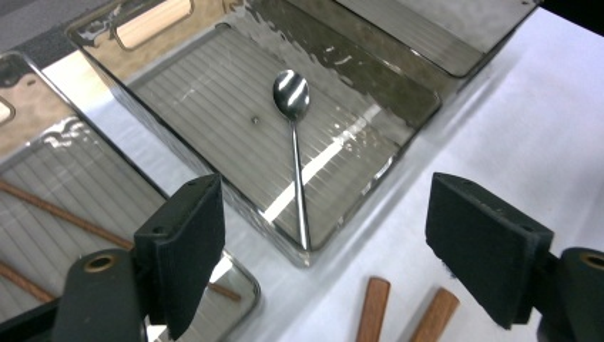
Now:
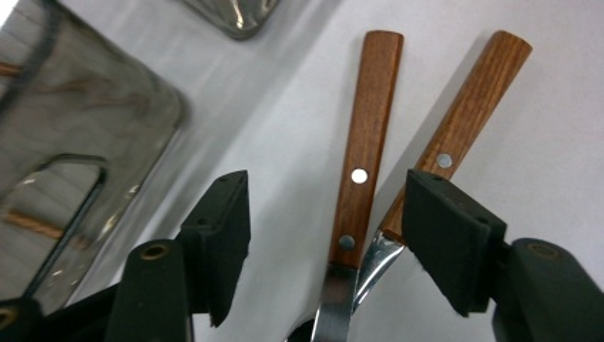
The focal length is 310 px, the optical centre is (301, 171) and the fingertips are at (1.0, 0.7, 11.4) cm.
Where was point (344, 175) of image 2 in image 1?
out of view
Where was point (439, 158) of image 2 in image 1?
out of view
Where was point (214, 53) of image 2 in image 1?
[283, 272]
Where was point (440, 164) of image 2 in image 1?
out of view
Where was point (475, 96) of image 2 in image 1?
[429, 326]
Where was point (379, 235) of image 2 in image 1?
out of view
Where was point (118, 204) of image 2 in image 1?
out of view
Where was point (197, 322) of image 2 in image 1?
out of view
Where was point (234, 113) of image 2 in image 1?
[290, 311]
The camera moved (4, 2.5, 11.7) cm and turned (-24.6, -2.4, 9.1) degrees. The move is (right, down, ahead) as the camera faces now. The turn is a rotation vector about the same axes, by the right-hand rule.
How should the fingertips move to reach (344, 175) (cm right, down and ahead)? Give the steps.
Match in image 1: out of view, so can't triangulate
Depth by eye: about 12.7 cm
Right of the camera = (x - centre x) * depth / focal length = (344 - 301) * 12.7 / 310 = 1.8 cm
Down from the camera = (y - centre y) * depth / focal length = (175 - 171) * 12.7 / 310 = 0.2 cm
Offset = (right, down, depth) - fingertips = (1.8, 0.2, 12.7) - (1.0, 0.7, 11.4) = (0.8, -0.5, 1.3) cm
Between the fingers? maybe
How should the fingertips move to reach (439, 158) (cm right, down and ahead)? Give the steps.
Match in image 1: out of view, so can't triangulate
Depth by eye: about 12.4 cm
Right of the camera = (x - centre x) * depth / focal length = (439 - 301) * 12.4 / 310 = 5.5 cm
Down from the camera = (y - centre y) * depth / focal length = (158 - 171) * 12.4 / 310 = -0.5 cm
Offset = (right, down, depth) - fingertips = (5.5, -0.5, 12.4) - (1.0, 0.7, 11.4) = (4.5, -1.2, 1.0) cm
Between the fingers? maybe
